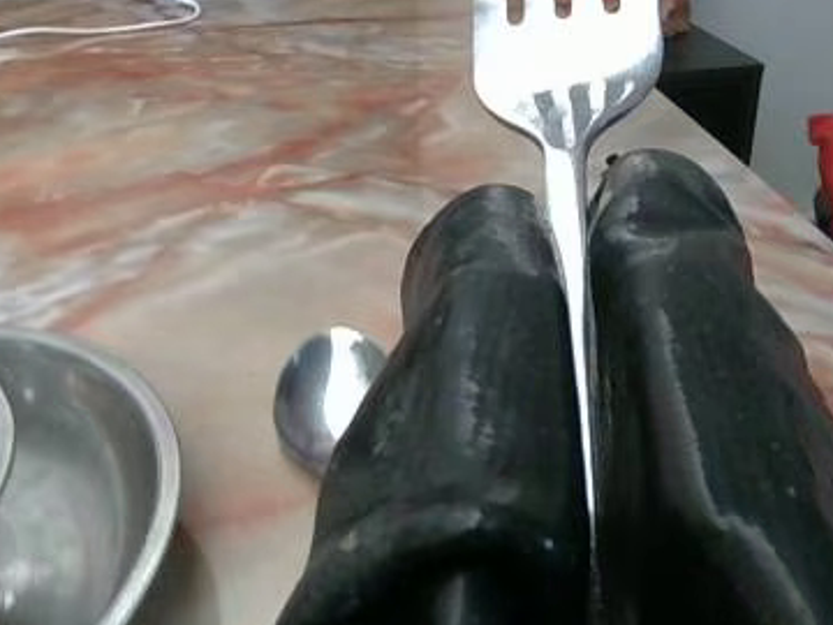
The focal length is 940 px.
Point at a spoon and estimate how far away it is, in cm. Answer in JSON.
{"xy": [320, 392], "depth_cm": 29.8}
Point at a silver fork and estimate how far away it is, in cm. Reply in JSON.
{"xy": [568, 59], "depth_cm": 11.4}
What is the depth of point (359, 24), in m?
0.78
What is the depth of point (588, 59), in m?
0.11
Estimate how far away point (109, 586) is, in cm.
22.7
